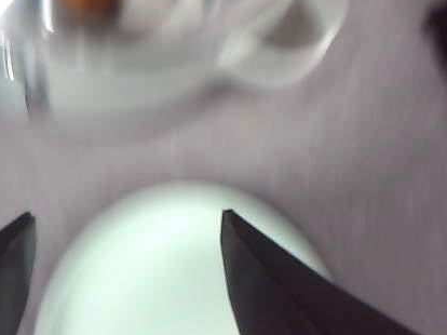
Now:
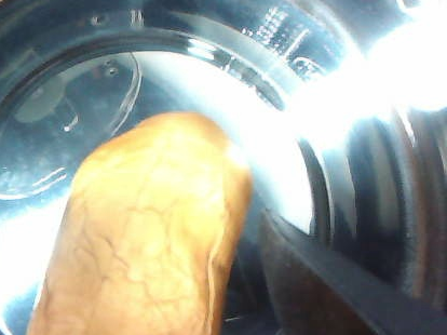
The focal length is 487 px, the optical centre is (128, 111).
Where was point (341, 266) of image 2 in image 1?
on the gripper
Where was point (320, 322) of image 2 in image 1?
on the gripper
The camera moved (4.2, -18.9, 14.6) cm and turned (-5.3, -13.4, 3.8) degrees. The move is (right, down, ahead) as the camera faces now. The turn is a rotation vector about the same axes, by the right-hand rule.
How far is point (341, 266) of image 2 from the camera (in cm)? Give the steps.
Match in image 1: it moves with the camera, so can't triangulate
Estimated depth ≈ 9.5 cm
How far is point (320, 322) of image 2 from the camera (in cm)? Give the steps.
Match in image 1: it moves with the camera, so can't triangulate
Estimated depth ≈ 9.4 cm
